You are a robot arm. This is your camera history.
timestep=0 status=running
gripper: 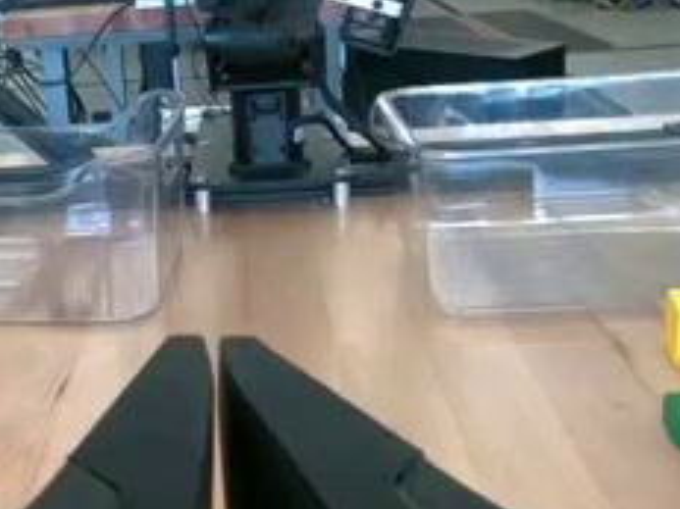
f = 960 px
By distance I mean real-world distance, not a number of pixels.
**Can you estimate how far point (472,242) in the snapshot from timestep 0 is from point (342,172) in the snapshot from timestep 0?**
About 0.191 metres.

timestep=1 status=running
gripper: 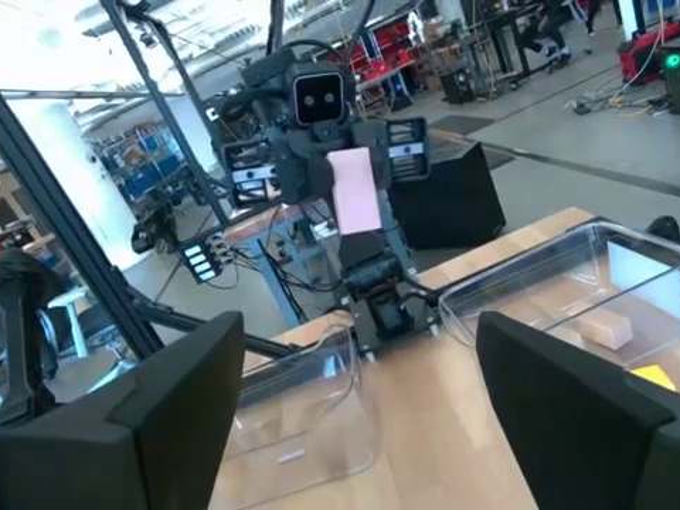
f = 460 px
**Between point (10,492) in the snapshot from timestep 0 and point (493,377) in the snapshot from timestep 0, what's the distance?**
About 0.240 metres.

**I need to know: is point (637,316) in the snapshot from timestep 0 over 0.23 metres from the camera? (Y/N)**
Y.

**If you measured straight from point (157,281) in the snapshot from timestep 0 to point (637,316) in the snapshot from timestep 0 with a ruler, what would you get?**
About 0.264 metres.

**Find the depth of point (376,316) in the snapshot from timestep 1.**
About 0.720 metres.

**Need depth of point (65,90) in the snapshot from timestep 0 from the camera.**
About 1.933 metres.

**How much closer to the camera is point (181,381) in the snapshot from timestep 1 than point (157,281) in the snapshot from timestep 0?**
0.480 metres.

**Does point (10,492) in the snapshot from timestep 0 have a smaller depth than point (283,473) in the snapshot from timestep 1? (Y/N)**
Y.

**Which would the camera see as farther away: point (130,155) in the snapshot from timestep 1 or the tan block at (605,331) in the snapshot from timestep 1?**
Point (130,155) in the snapshot from timestep 1.

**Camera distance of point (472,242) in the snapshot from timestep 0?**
About 0.574 metres.

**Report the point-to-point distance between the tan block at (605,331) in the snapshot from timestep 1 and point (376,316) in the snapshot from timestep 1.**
About 0.313 metres.

